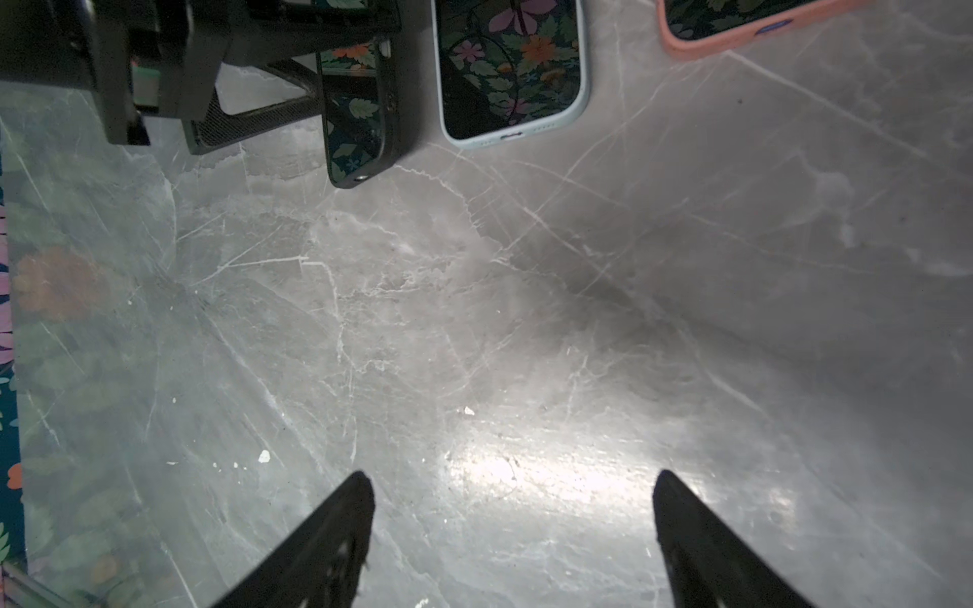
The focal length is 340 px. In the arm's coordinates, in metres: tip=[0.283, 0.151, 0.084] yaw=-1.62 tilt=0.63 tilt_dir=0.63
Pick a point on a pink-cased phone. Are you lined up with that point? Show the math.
Pink-cased phone: at (701, 45)
Where the gripper would land, going straight down: (569, 410)
Error right in the image ≈ 0.054 m
Error up in the image ≈ 0.139 m
Image right, in the arm's axes = (cos(yaw), sin(yaw)) = (cos(-1.62), sin(-1.62)) = (-0.049, -0.999)
Image up, in the arm's axes = (-sin(yaw), cos(yaw)) = (0.999, -0.049)
Move = error right * image right + error up * image up = 0.054 * (-0.049, -0.999) + 0.139 * (0.999, -0.049) = (0.136, -0.061) m
Goal = tip + move = (0.283, 0.151) + (0.136, -0.061) = (0.419, 0.090) m
Length of the move = sqrt(0.136^2 + (-0.061)^2) = 0.149 m
Lined up (within 0.02 m)? 0.149 >= 0.02, so no
